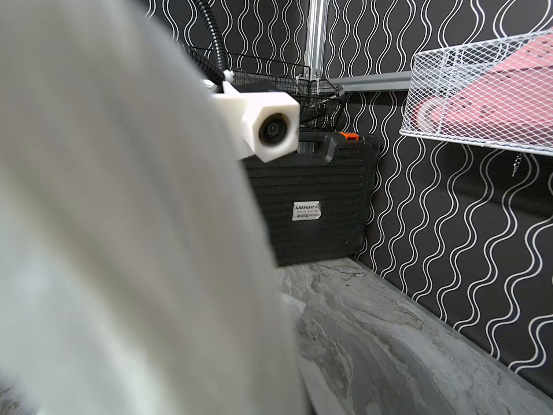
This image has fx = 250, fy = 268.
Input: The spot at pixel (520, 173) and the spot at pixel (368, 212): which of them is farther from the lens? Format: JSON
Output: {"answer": "spot at pixel (368, 212)"}
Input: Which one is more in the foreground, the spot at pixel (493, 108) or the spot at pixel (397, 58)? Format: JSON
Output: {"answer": "spot at pixel (493, 108)"}
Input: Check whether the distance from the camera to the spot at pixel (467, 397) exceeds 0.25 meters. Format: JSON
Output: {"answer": true}
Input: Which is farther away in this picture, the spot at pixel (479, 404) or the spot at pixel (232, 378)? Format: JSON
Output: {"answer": "spot at pixel (479, 404)"}
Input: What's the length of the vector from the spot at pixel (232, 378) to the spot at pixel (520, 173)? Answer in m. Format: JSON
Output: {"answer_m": 0.493}
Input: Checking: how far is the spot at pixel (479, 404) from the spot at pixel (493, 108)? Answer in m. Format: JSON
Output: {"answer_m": 0.352}
